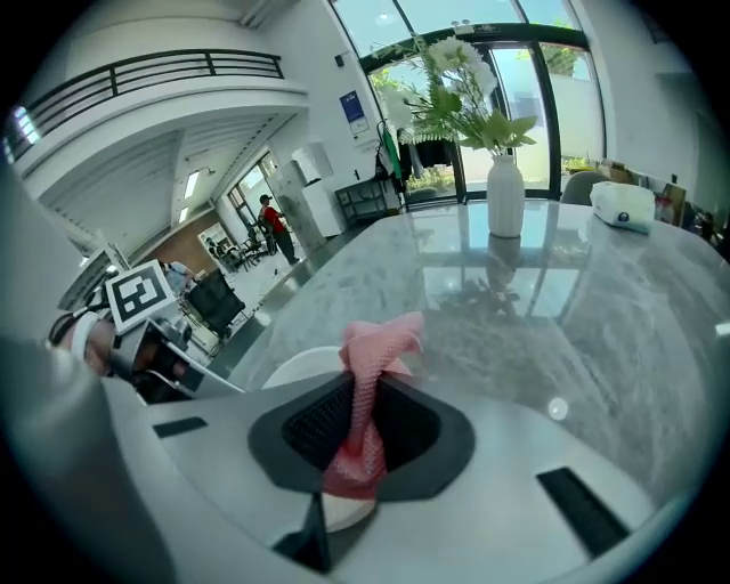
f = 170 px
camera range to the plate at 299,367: 0.172 meters.
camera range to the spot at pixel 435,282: 0.219 meters.
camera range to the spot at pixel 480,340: 0.138 meters.
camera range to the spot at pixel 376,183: 2.657 meters.
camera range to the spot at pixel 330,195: 2.859 meters.
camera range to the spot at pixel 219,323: 1.576 meters.
